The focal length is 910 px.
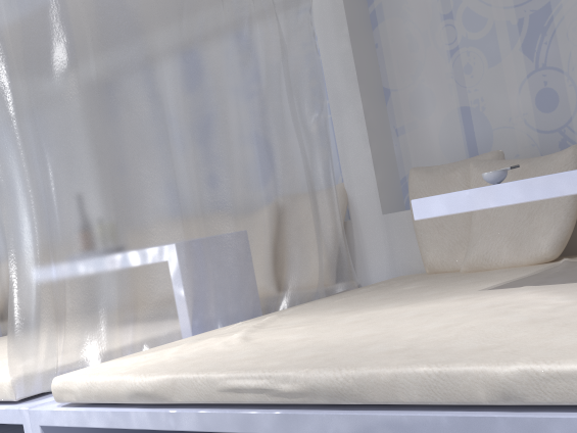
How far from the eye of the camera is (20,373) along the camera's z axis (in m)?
3.03

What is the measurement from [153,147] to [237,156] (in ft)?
1.46

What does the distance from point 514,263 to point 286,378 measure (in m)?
1.74

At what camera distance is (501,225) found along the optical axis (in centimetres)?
375

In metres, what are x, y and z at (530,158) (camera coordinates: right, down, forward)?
(1.02, -0.24, 3.82)

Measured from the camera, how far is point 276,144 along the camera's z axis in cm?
405

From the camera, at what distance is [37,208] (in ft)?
10.1

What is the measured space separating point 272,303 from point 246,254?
10.6 inches

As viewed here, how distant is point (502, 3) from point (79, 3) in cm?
190

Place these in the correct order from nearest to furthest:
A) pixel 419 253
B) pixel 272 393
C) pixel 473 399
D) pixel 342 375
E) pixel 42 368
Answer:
pixel 473 399 < pixel 342 375 < pixel 272 393 < pixel 42 368 < pixel 419 253

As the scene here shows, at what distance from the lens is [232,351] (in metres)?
2.67

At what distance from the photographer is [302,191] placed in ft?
13.5

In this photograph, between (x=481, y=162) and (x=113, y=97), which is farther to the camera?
(x=481, y=162)

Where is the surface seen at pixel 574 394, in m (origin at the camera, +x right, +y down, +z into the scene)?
(0.54, 0.33, 1.70)

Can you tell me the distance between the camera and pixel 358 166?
14.7 feet

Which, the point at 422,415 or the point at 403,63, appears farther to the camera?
the point at 403,63

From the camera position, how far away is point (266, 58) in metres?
4.07

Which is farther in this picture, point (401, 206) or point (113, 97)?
point (401, 206)

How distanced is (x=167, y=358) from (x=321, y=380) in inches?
31.4

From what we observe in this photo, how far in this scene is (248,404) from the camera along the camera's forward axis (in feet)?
7.78

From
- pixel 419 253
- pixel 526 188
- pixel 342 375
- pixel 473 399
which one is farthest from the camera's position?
pixel 419 253

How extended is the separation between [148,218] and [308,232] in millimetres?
886

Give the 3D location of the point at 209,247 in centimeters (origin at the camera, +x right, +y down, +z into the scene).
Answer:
(-33, 13, 374)
